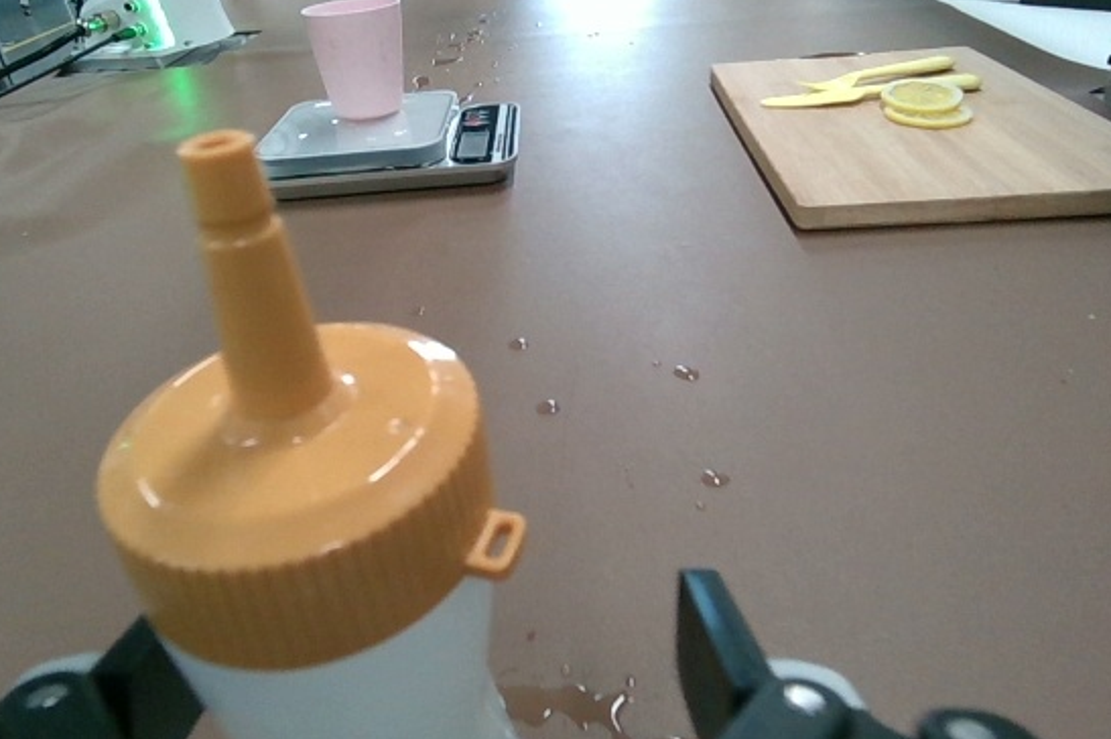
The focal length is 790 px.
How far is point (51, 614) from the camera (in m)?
0.281
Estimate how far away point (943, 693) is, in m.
0.227
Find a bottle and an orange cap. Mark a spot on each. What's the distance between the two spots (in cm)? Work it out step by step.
Bottle: at (374, 697), depth ≈ 10.5 cm
Orange cap: at (293, 490), depth ≈ 9.4 cm
Offset across the image ≈ 3.1 cm
Depth offset = 10.5 - 9.4 = 1.1 cm
Total distance = √(offset across the image² + depth offset²) = √(3.1² + 1.1²) = 3.3 cm
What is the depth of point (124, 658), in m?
0.116
